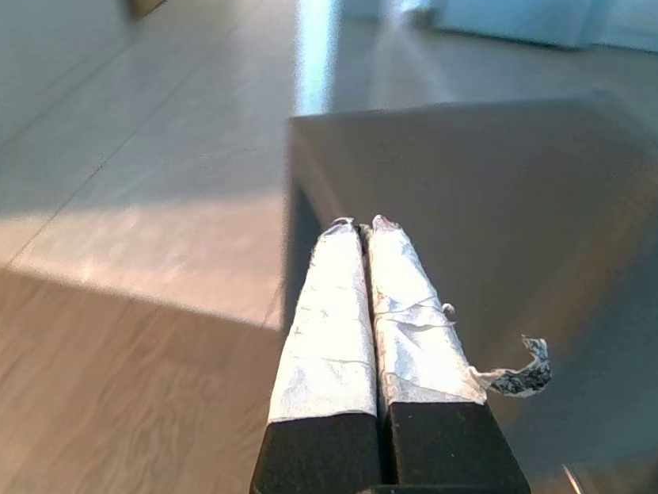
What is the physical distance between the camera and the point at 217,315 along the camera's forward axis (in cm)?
106.8

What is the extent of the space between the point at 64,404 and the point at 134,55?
1437 millimetres

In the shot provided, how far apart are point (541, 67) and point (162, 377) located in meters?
1.816

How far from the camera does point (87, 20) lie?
174.2 centimetres

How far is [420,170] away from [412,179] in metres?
0.020

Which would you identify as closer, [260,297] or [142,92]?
[260,297]

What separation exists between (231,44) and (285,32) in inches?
9.45

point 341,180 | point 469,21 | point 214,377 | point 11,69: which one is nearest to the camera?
point 341,180

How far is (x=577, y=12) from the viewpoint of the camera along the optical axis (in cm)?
209.2

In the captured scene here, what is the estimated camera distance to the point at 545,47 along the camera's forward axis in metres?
2.168

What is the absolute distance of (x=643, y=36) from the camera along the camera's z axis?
7.213ft

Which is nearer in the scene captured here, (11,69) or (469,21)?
(11,69)

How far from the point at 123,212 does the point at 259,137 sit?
47.1cm

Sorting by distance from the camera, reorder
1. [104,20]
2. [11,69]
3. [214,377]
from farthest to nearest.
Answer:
[104,20], [11,69], [214,377]

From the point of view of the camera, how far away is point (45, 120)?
1573 mm

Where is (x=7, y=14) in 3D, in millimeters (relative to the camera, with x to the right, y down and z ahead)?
(-891, -643, 1424)

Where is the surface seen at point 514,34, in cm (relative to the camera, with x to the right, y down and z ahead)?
(76.9, -87.9, 219.2)

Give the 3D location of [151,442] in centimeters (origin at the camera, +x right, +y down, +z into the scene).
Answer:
(-30.5, 33.5, 86.8)

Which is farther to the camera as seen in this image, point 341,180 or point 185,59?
point 185,59

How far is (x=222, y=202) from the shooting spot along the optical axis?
52.43 inches

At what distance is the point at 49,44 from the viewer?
5.222 feet

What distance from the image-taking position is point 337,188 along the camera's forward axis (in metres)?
0.480

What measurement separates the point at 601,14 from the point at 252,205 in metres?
1.779
